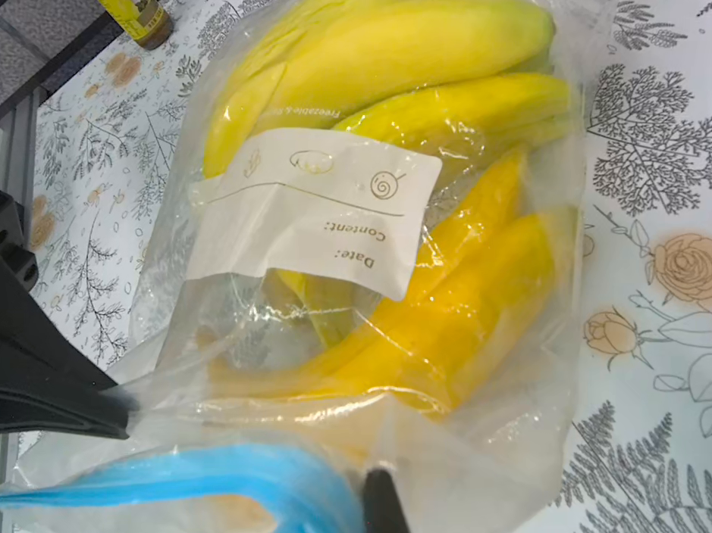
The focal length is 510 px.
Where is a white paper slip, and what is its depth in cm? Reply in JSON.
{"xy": [316, 204], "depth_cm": 18.6}
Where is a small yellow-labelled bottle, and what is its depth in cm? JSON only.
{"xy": [134, 8], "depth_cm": 50.4}
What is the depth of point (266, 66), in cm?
24.0
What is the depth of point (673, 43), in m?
0.253
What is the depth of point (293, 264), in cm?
17.9
